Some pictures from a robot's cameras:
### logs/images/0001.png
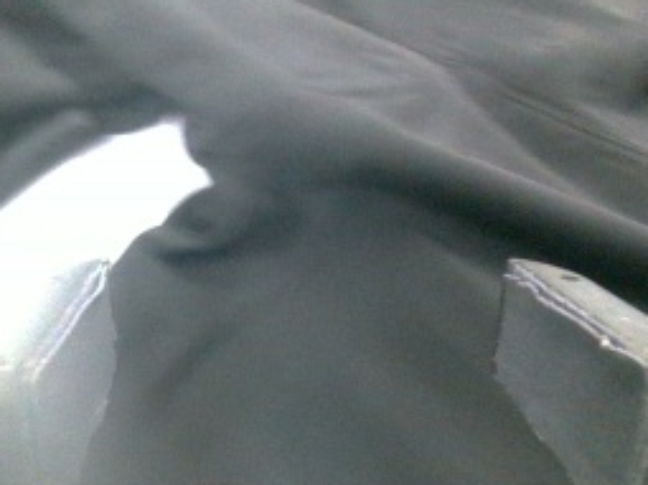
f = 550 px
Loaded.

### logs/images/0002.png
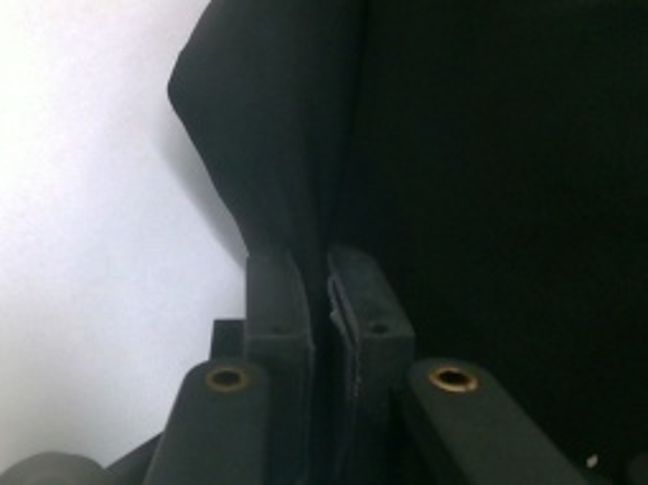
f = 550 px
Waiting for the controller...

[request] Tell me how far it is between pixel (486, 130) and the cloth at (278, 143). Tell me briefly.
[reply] My estimate is 0.061 metres.
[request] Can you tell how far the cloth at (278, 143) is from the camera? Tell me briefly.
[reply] 0.118 metres.
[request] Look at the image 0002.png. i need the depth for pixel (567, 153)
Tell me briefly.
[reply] I'd say 0.148 metres.
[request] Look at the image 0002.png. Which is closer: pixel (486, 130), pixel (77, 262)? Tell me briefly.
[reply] Pixel (77, 262), it seems.
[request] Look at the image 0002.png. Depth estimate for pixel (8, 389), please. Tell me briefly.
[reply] Roughly 0.117 metres.
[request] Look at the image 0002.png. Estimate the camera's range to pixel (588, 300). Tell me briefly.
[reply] 0.134 metres.
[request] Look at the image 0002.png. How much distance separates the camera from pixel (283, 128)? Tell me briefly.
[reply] Somewhere near 0.118 metres.
